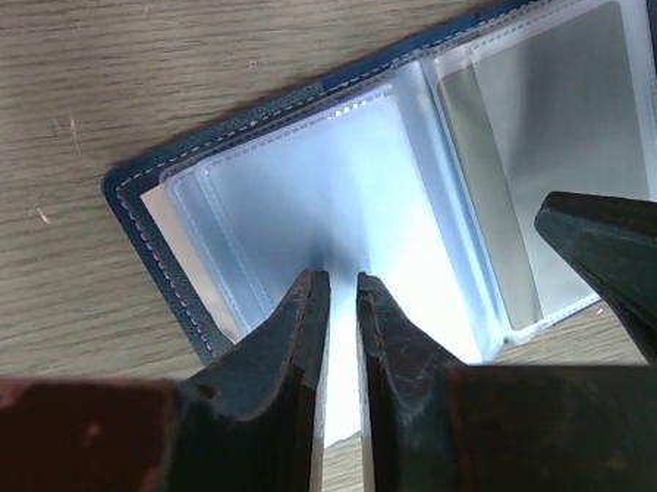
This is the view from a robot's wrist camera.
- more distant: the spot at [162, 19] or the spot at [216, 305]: the spot at [216, 305]
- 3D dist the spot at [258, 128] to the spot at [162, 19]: 1.3 inches
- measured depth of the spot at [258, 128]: 5.4 inches
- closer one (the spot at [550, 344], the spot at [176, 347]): the spot at [176, 347]
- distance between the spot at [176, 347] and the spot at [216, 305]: 0.7 inches
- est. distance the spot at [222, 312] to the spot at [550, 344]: 4.6 inches
